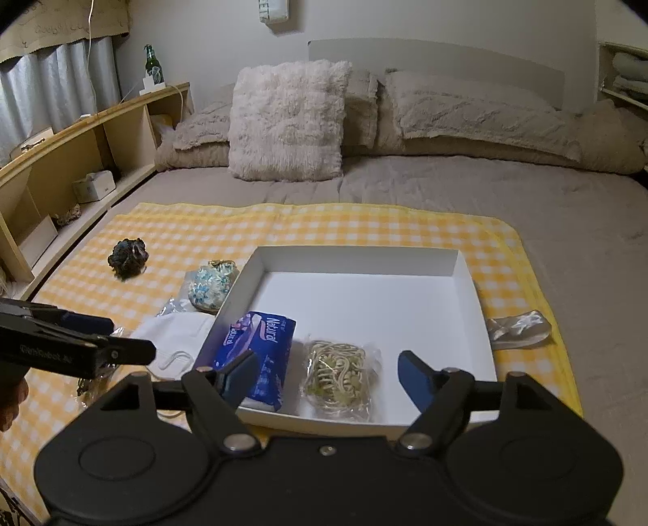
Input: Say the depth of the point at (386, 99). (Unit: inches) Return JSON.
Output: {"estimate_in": 35.2}
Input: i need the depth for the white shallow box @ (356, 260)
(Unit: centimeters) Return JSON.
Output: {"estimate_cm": 46.0}
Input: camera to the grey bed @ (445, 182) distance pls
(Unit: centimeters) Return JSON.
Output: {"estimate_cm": 71.9}
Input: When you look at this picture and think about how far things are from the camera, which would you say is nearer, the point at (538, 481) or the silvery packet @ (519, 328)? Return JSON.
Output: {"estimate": "point at (538, 481)"}
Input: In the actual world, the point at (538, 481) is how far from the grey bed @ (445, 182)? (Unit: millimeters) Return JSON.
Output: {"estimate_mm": 788}
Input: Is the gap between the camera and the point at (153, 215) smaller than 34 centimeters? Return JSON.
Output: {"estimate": false}
